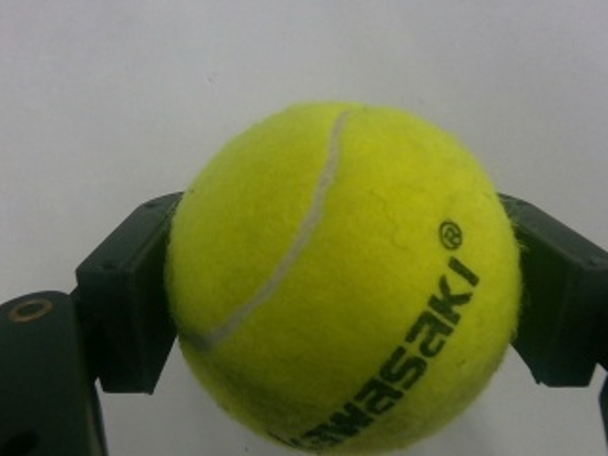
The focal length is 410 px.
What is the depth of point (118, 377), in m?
0.076
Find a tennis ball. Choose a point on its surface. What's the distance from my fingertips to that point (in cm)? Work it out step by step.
Where the fingertips would meet: pixel (334, 251), depth ~ 11.2 cm
Tennis ball: pixel (342, 272), depth ~ 6.0 cm
Forward = object depth - fingertip depth = 6.0 - 11.2 = -5.2 cm
Right of the fingertips ~ -0.3 cm
Down from the fingertips ~ 0.0 cm
Distance = sqrt(forward**2 + right**2 + down**2) = sqrt((-5.2)**2 + (-0.3)**2 + 0.0**2) = 5.2 cm
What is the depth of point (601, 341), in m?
0.074
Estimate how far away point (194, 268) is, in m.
0.069
